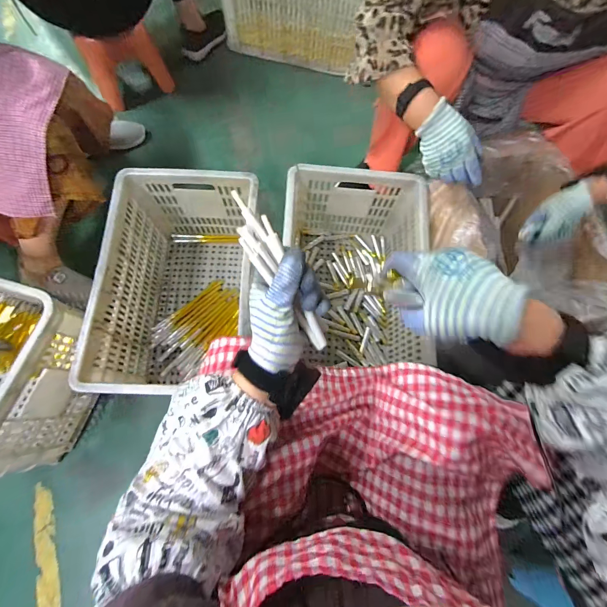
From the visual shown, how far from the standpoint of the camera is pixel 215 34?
112.4 cm

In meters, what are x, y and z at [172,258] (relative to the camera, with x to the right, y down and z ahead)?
(-0.374, -0.130, 0.899)

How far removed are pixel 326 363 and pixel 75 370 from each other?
0.531 metres

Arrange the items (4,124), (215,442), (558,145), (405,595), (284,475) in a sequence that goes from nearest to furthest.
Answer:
(405,595)
(215,442)
(284,475)
(4,124)
(558,145)

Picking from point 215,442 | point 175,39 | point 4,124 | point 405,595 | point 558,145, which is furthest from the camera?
point 175,39

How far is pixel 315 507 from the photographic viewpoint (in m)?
0.507

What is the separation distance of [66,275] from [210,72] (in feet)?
2.971

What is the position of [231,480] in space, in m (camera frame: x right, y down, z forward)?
(-0.073, 0.179, 0.318)

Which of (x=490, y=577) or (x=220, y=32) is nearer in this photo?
(x=490, y=577)

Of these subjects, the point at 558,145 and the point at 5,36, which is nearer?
the point at 558,145

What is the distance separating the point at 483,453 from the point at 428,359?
0.753ft

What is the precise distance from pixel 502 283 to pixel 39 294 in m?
0.713

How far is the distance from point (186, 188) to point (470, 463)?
2.529ft

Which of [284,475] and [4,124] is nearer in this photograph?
[284,475]

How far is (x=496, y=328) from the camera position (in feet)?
0.911

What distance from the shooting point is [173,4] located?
1.013 metres

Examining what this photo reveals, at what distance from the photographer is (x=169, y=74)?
3.550ft

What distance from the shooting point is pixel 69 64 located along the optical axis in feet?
4.079

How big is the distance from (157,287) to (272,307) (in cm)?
66.0

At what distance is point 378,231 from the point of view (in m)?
0.906

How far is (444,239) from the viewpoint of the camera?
684 mm

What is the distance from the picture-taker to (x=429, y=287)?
0.997ft

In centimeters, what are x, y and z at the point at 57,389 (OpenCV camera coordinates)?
(-52.1, 18.2, 66.5)
